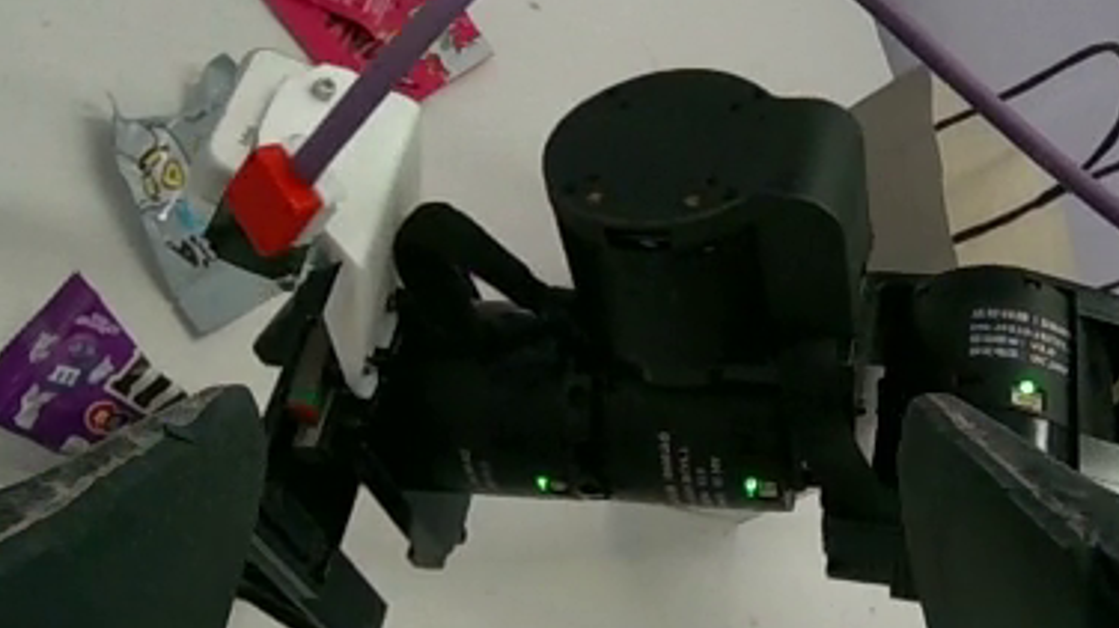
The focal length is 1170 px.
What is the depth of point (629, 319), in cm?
27.3
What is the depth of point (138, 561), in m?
0.114
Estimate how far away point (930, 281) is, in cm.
31.4
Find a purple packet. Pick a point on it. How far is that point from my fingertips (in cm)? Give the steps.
Where the fingertips would meet: at (575, 417), depth: about 14.9 cm
Purple packet: at (66, 379), depth: about 40.3 cm
Ahead = object depth - fingertip depth = 40.3 - 14.9 = 25.4 cm
Right of the fingertips: about -18.5 cm
Down from the fingertips: about 1.6 cm
Straight-line distance = sqrt(ahead^2 + right^2 + down^2) = sqrt(25.4^2 + (-18.5)^2 + 1.6^2) = 31.5 cm
